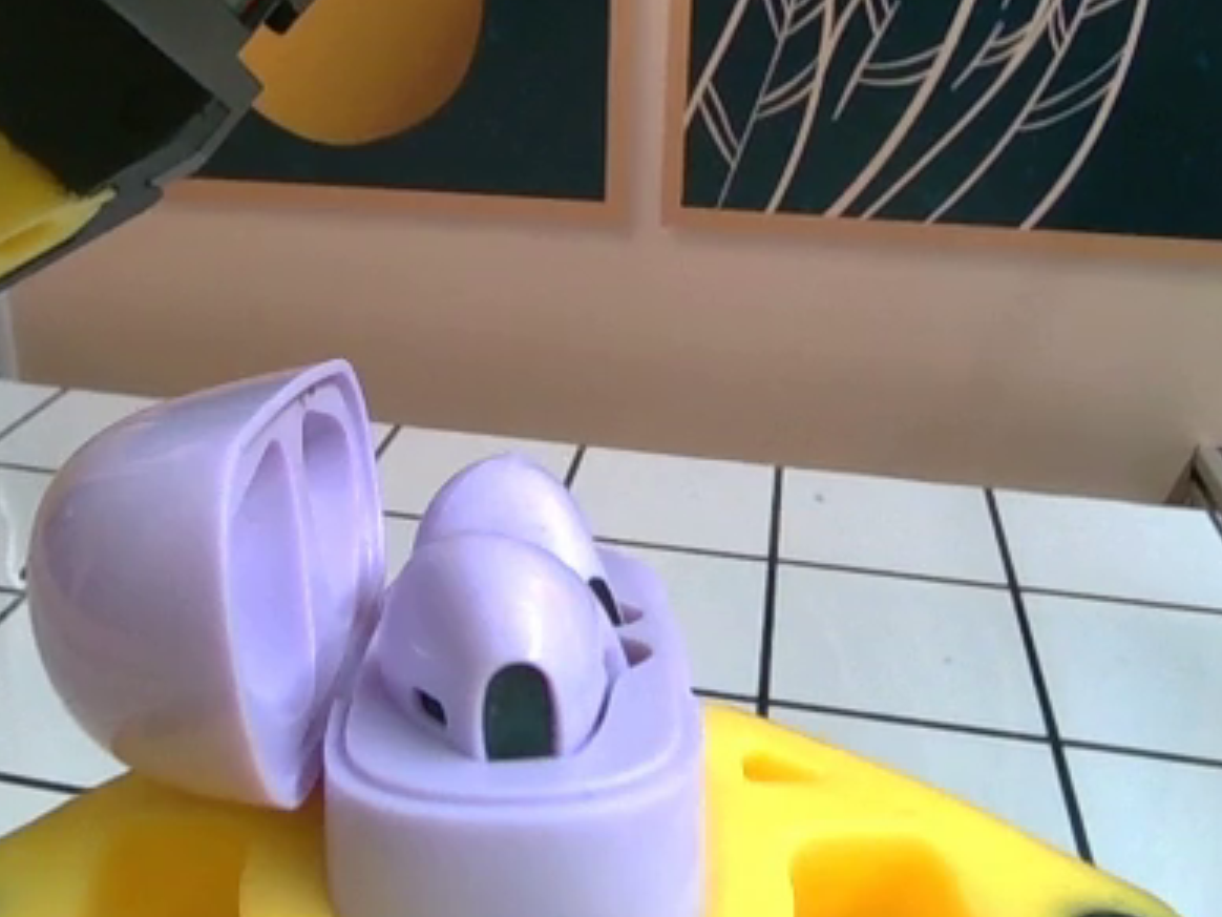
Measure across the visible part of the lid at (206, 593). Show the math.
True span ≈ 2.3 cm
Edge pixels: (206, 392), (206, 795)
Span in the image = 795 - 392 = 403 px
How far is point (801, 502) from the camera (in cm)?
58.9
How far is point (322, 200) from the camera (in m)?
0.72
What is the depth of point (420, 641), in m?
0.06
